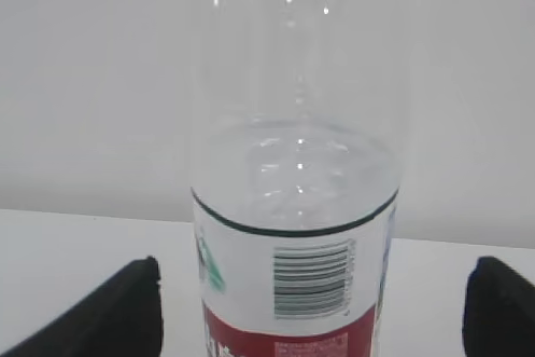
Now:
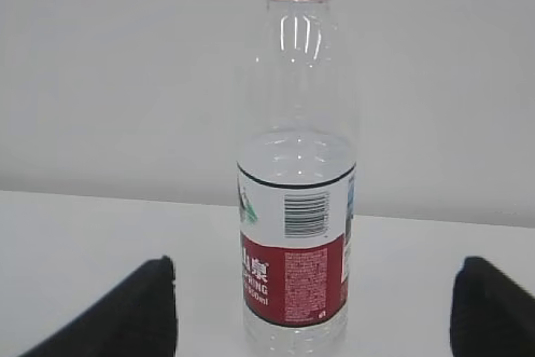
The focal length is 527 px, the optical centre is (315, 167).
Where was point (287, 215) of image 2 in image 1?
[279, 282]
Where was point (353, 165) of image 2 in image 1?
[395, 192]
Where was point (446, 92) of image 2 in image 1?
[499, 72]
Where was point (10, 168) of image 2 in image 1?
out of view
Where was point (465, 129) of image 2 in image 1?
[522, 124]
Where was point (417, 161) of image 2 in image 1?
[454, 165]
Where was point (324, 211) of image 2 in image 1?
[345, 274]
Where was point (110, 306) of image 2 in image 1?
on the gripper
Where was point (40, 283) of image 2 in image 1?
out of view
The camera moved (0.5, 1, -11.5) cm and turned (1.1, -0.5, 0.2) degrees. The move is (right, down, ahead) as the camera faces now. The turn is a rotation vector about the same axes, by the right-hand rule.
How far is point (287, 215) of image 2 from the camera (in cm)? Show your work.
Match in image 1: (279, 282)
Lens distortion: small
With the camera's turn undone = (279, 282) rotated by (-1.1, 0.5, -0.2) degrees = (284, 293)
Parallax in y = 293 - 215 = 78 px
Pixels from centre = 293 - 167 = 126 px
Depth = (focal length * move down - pixels from centre * move ahead) / parallax = (527 * 1 - 126 * (-11.5)) / 78 = (527 - (-1449)) / 78 = 1976 / 78 = 25.3 cm
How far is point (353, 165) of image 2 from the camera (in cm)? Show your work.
Match in image 1: (395, 192)
Lens distortion: small
With the camera's turn undone = (395, 192) rotated by (-1.1, 0.5, -0.2) degrees = (400, 202)
Parallax in x = 400 - 353 = 47 px
Pixels from centre = 400 - 315 = 85 px
Depth = (focal length * move right - pixels from centre * move ahead) / parallax = (527 * 0.5 - 85 * (-11.5)) / 47 = (263.5 - (-977.5)) / 47 = 1241 / 47 = 26.4 cm
